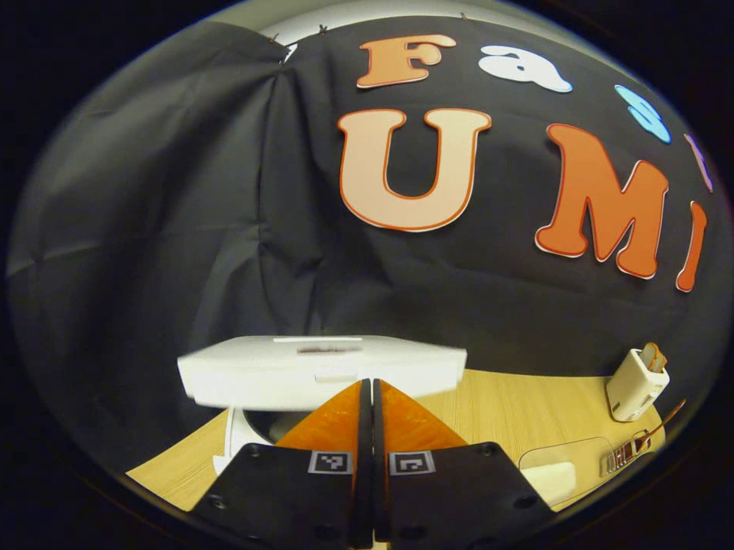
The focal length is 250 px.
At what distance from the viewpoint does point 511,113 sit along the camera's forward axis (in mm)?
310

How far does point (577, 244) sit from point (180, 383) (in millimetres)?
994

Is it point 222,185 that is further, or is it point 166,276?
point 222,185

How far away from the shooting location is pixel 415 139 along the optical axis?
1.382 feet

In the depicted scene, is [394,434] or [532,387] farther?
[532,387]

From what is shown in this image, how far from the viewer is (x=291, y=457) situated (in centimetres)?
6.1

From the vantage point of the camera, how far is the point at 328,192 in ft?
1.895

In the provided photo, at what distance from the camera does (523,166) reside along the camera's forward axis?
337 millimetres

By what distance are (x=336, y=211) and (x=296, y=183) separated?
0.164 metres

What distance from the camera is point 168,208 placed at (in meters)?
0.402

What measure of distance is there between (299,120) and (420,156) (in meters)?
0.425

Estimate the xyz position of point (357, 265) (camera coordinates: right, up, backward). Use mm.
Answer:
(-23, 26, -585)

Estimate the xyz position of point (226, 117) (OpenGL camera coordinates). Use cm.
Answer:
(-38.9, 49.7, -45.5)

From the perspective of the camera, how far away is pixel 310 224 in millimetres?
636

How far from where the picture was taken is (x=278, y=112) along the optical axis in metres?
0.563

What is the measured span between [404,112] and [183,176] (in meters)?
0.529

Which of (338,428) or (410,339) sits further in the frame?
(410,339)
